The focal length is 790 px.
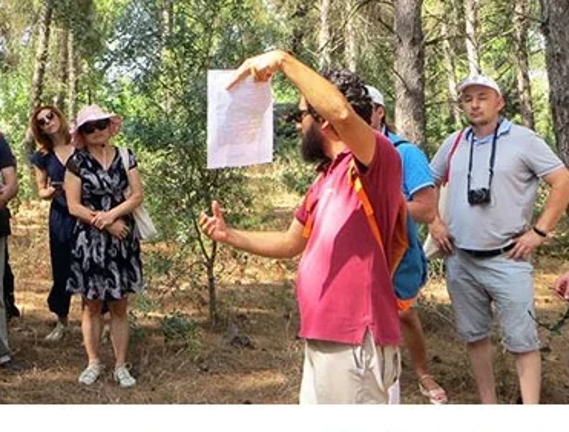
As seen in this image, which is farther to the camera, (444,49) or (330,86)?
(444,49)

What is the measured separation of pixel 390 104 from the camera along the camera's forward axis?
30.6 feet

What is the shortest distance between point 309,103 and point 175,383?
10.4 feet

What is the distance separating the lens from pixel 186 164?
6.02 metres

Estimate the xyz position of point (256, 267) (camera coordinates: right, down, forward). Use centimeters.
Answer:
(-30, 56, 856)

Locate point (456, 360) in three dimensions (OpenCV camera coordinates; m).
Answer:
(1.28, 1.08, 5.83)

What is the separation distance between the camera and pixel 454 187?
422 centimetres

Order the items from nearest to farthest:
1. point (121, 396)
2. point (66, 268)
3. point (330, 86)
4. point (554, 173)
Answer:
point (330, 86) → point (554, 173) → point (121, 396) → point (66, 268)

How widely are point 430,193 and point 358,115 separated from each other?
1293 mm

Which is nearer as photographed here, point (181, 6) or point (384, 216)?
point (384, 216)

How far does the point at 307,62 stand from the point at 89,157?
107 inches

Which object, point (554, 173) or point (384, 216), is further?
point (554, 173)

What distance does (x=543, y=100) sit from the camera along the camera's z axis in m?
26.0

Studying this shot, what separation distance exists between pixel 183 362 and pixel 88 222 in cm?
130

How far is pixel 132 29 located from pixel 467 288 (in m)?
3.20

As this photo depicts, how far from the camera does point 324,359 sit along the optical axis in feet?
8.74

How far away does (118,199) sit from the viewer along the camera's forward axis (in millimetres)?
4934

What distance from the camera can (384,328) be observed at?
2.63 m

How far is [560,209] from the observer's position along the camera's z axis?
3941mm

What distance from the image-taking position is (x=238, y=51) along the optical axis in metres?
6.07

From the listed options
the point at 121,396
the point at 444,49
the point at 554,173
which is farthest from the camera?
the point at 444,49

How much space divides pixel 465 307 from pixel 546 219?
66 cm

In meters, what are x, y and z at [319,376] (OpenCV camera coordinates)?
(0.12, 0.55, 2.68)
